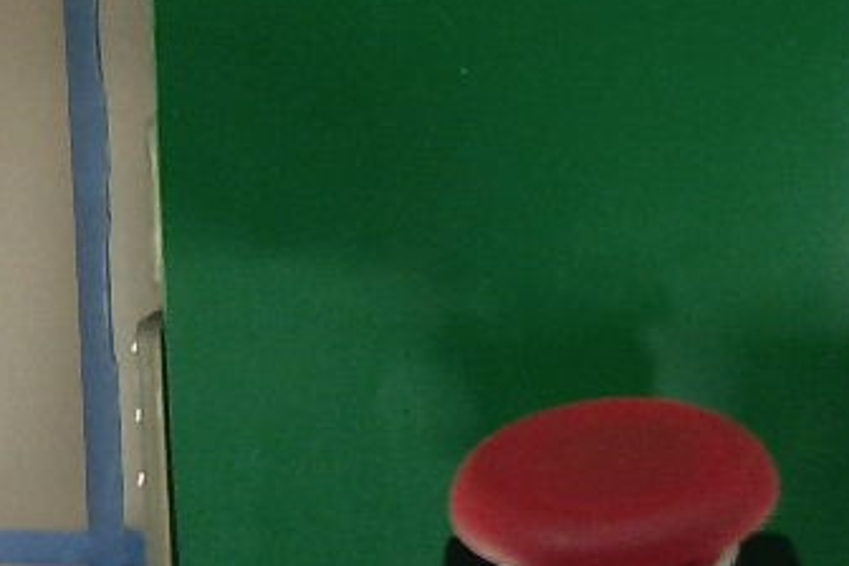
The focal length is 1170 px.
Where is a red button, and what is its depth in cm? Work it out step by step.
Pixel: (610, 501)
Edge pixels: (453, 501), (774, 501)
Apparent span = 774 - 453 = 321 px
True span ≈ 4.1 cm
Distance from the camera = focal length * true span / apparent span = 1170 * 4.1 / 321 = 14.9 cm
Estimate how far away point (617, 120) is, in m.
0.223
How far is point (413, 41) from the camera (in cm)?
22.4
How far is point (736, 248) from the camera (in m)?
0.225
